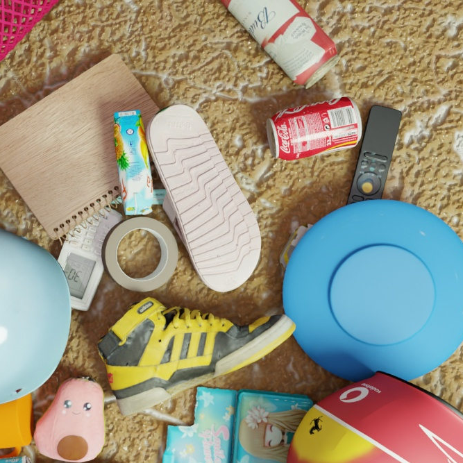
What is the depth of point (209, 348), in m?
0.74
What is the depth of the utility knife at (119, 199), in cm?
83.3
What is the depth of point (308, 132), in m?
0.76
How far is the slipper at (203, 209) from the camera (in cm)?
79.9
